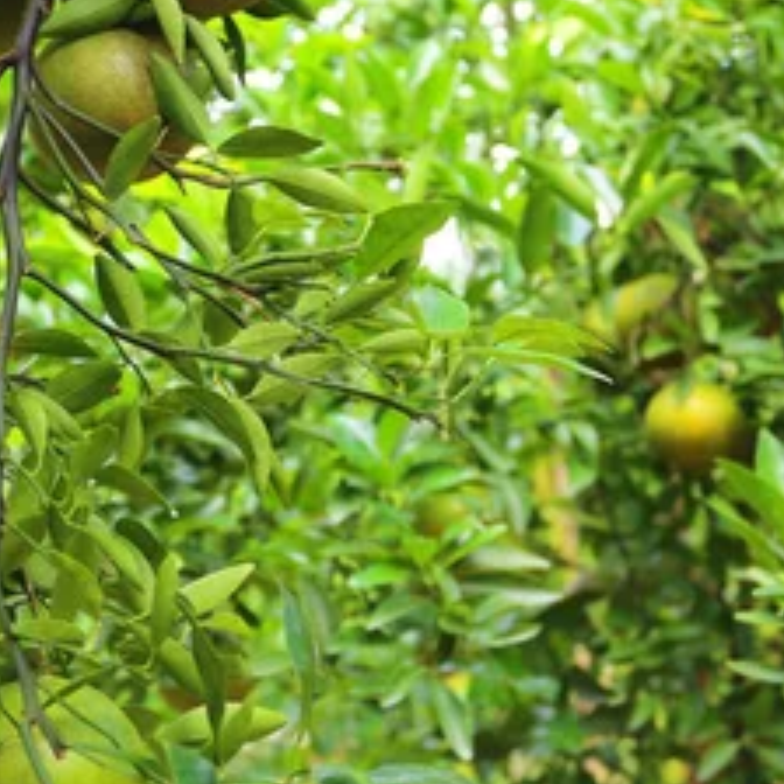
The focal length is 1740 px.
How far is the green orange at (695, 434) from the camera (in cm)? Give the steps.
Edge pixels: (643, 429), (748, 429)
Physical span ≈ 7.1 cm
Span in pixels = 748 - 643 = 105 px
Depth = focal length · physical span / span in pixels = 1740 · 7.1 / 105 = 117.7 cm
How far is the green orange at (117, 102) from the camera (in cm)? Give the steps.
Edge pixels: (108, 30), (143, 178)
Physical span ≈ 4.5 cm
Span in pixels = √((143 - 108)² + (178 - 30)²) = 152 px
Depth = focal length · physical span / span in pixels = 1740 · 4.5 / 152 = 51.5 cm
